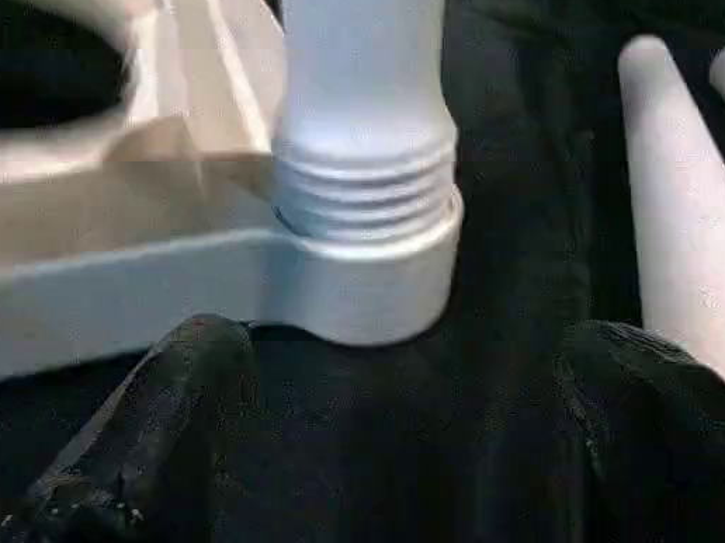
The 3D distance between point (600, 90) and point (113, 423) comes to 30.0 cm.
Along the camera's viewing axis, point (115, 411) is 7.1 cm out.
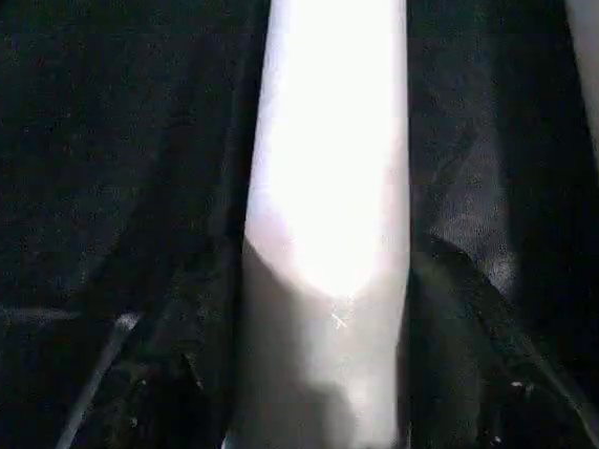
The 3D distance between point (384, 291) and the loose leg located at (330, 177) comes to 2.7 cm.
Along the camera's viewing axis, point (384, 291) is 8.6 cm out.
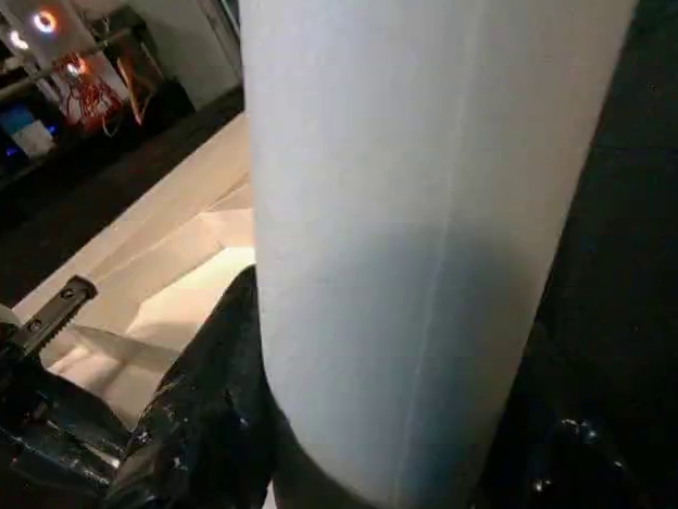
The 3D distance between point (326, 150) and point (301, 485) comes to 6.0 cm.
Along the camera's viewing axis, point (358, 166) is 4.5 cm out.
